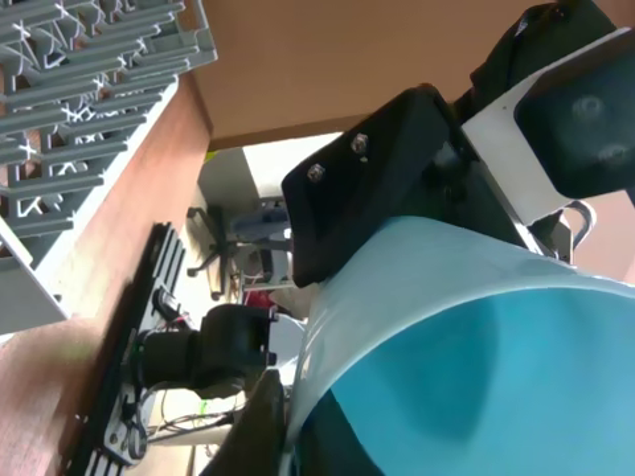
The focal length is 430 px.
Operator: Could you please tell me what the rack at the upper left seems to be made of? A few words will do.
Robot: Grey metal or plastic
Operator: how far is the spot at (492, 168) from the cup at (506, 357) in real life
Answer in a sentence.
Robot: distance from the cup at (506, 357) to the spot at (492, 168) is roughly 7.9 cm
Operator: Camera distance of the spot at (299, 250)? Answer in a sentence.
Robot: From the look of it, the spot at (299, 250) is 14.0 cm from the camera.
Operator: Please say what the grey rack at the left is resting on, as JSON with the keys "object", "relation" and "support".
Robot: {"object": "grey rack", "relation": "on", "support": "brown wooden surface"}
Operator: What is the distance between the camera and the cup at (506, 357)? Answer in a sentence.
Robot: The distance between the lens and the cup at (506, 357) is 13.0 cm.
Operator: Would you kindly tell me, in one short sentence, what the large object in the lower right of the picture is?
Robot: It is a light blue cup or bowl-like container.
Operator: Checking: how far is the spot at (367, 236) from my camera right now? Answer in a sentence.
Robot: From where the picture was taken, the spot at (367, 236) is about 12.3 cm away.
